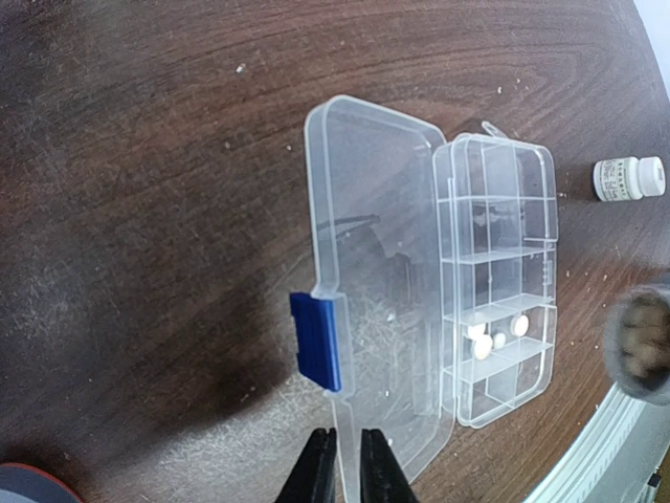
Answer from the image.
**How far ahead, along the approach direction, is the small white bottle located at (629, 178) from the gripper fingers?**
Approximately 12.2 centimeters.

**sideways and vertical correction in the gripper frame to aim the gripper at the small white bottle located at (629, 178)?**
To center the small white bottle located at (629, 178) on the tool axis, the gripper moves 18.6 centimeters to the right and 6.4 centimeters up.

